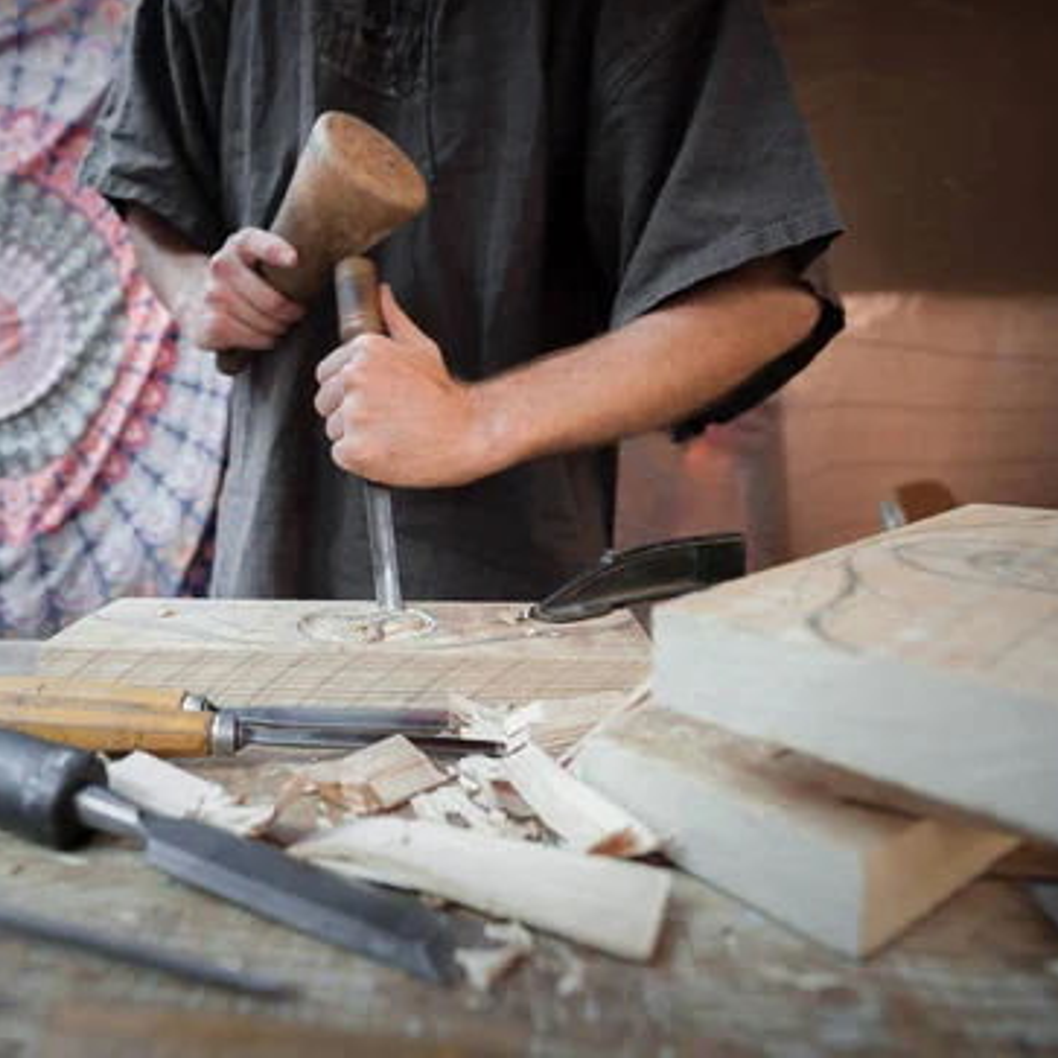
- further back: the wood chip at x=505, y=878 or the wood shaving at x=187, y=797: the wood shaving
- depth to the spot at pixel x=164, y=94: 939 mm
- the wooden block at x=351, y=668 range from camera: 573 mm
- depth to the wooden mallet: 688 mm
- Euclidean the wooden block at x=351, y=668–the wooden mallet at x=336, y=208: 307 mm
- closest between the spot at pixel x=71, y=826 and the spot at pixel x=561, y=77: the spot at pixel x=71, y=826
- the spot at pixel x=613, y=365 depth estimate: 740 mm
